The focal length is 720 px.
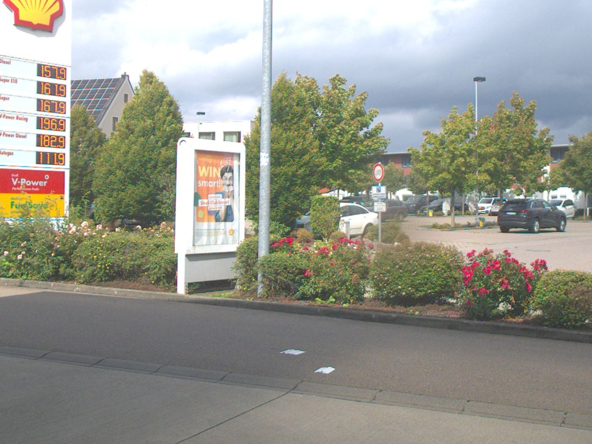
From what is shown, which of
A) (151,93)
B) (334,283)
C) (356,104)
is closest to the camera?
(334,283)

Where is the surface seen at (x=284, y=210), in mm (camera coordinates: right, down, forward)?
(-415, -402, 27293)

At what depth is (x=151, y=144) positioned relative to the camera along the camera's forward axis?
32.3 m

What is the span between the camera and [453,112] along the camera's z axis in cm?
3813

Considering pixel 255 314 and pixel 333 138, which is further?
pixel 333 138

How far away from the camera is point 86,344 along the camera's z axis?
8310mm

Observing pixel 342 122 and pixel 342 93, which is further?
pixel 342 93

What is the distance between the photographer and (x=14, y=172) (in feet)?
56.4

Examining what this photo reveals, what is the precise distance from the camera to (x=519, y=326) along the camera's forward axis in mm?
8855

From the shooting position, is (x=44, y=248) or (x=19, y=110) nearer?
(x=44, y=248)

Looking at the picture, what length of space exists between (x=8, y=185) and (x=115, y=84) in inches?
2593

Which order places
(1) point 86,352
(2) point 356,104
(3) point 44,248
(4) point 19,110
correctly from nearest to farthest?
(1) point 86,352
(3) point 44,248
(4) point 19,110
(2) point 356,104

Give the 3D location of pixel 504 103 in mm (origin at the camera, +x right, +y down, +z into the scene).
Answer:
(12161, -6616, 41812)

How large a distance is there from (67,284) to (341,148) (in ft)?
60.8

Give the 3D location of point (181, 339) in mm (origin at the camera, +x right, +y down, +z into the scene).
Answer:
(-1352, 1320, 8627)

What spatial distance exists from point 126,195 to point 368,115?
37.0ft

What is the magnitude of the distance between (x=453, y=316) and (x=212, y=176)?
5.60 meters

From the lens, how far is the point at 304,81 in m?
31.6

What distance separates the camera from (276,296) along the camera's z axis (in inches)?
459

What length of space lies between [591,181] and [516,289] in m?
45.0

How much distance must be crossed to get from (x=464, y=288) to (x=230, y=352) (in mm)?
3410

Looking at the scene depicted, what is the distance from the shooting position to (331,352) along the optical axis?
25.4 ft

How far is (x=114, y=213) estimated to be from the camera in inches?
1312
